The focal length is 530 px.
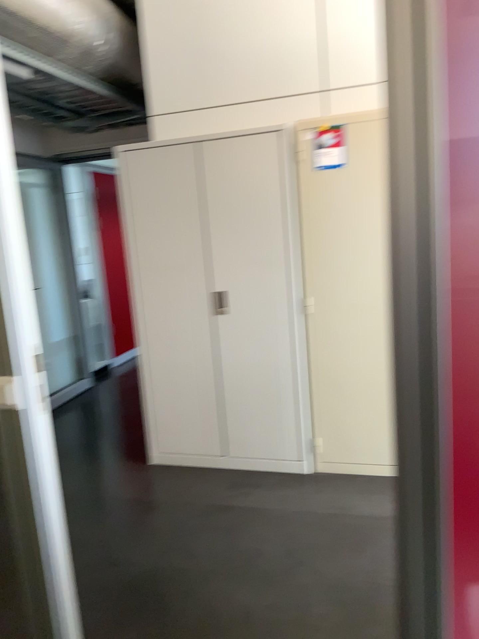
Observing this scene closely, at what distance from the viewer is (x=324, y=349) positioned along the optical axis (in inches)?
113

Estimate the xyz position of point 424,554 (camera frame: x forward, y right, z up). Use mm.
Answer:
(1160, 401, -516)

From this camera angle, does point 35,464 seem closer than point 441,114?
No

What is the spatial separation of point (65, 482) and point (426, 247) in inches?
106

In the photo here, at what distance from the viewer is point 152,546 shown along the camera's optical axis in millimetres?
2391

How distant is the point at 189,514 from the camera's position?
8.66 ft

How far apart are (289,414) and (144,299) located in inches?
41.7

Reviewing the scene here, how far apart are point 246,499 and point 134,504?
1.93 feet

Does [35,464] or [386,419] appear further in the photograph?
[386,419]

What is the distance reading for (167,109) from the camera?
341 centimetres

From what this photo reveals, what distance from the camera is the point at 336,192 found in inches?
107

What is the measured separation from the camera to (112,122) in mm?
4285

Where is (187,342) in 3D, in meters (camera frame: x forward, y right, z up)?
(3.08, -0.31, -0.14)

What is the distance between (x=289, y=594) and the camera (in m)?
2.02

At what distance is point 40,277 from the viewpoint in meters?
4.74

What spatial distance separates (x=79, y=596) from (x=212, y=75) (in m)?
2.88

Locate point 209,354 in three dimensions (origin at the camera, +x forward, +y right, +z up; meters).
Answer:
(3.05, -0.18, -0.21)

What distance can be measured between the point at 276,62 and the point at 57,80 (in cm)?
130

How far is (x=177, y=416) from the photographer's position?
10.4 ft

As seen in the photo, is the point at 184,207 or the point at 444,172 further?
the point at 184,207

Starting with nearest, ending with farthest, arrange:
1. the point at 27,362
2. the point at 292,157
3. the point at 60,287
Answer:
the point at 27,362 < the point at 292,157 < the point at 60,287

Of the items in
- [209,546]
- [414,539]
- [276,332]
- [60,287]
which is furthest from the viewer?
[60,287]

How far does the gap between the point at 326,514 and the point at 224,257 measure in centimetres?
142
